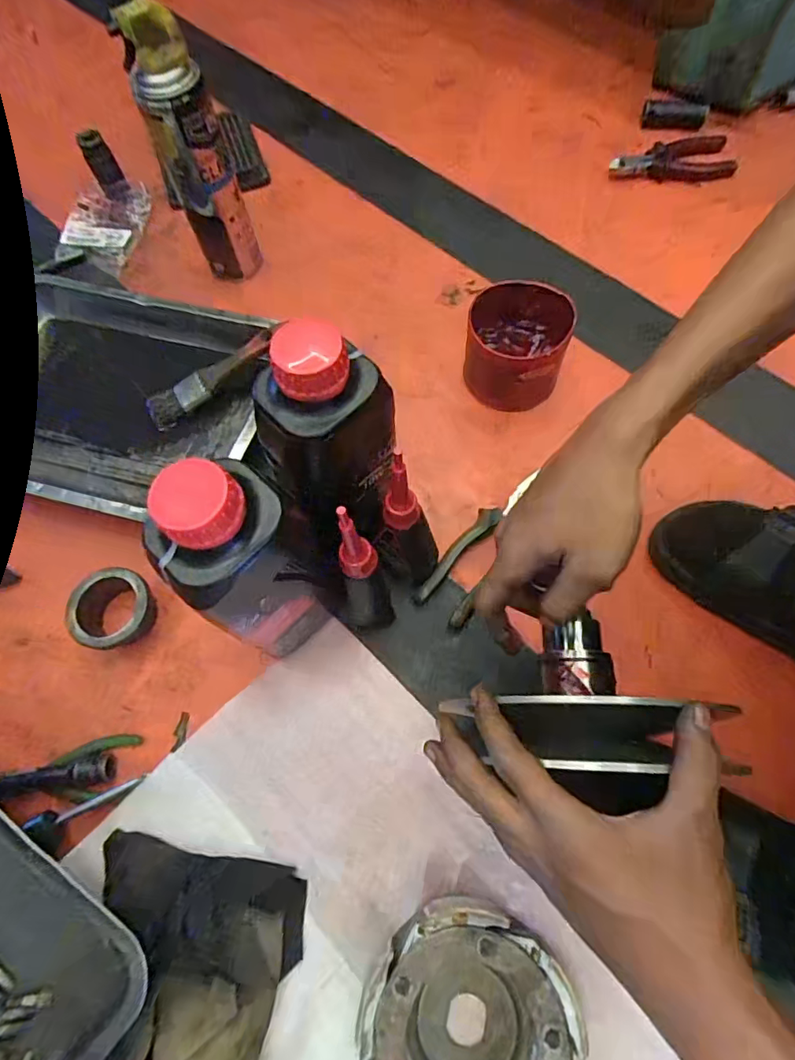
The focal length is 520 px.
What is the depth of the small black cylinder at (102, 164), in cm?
67.2
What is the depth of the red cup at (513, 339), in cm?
53.3
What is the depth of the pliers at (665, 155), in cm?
66.8
